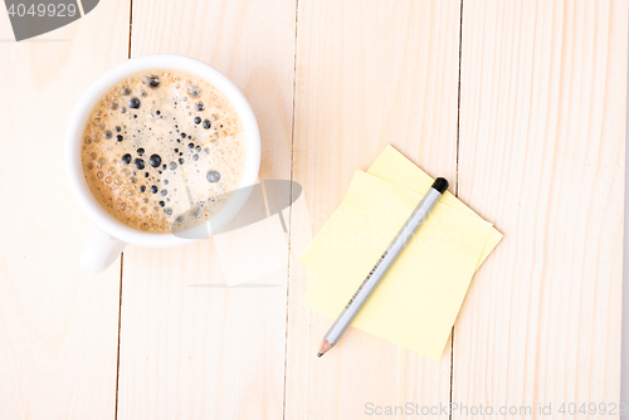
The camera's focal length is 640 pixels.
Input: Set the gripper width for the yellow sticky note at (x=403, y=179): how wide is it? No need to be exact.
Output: 3in
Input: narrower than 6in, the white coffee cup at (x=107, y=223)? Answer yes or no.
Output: Yes
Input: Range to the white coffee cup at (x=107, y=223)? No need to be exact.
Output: 11in
